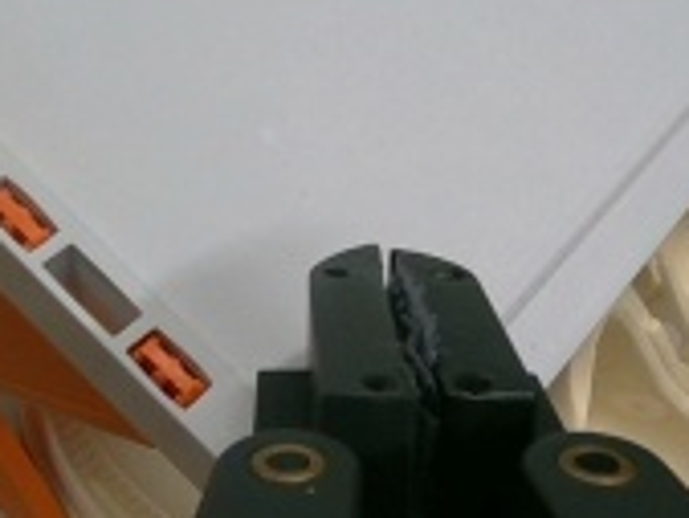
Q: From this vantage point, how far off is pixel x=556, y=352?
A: It's 10.5 cm away.
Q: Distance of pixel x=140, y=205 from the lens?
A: Approximately 11.2 cm.
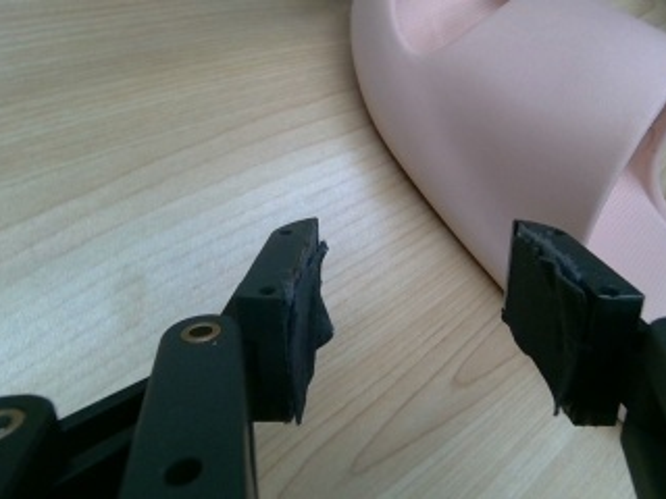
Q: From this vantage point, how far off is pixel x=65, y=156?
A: It's 15.3 cm away.
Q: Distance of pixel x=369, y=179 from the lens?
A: Approximately 18.7 cm.
